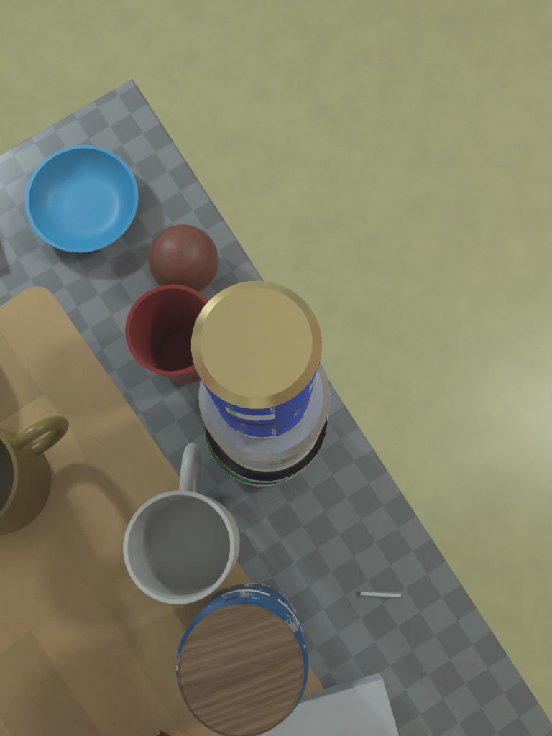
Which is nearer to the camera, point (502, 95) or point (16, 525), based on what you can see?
point (16, 525)

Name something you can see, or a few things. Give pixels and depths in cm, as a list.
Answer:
- mug (181, 540): 65.9 cm

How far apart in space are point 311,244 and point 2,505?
3.173ft

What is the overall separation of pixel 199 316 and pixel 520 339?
49.04 inches

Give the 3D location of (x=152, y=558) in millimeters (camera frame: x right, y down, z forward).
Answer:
(-97, 149, 657)

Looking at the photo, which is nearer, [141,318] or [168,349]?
[141,318]

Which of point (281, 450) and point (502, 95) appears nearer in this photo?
point (281, 450)

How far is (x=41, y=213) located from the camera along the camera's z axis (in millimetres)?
699

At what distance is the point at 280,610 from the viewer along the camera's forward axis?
53.0 centimetres

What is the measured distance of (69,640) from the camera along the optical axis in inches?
25.58

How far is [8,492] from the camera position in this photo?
0.666m

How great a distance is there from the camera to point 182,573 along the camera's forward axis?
2.147ft

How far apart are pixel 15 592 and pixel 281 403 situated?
41.6 cm

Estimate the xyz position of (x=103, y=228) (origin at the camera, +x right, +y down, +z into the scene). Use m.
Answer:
(-0.146, -0.117, 0.705)

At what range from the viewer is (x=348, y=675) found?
644 millimetres

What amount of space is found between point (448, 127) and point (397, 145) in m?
0.103

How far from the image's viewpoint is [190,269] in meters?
0.649

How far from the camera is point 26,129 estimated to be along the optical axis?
1.569 metres
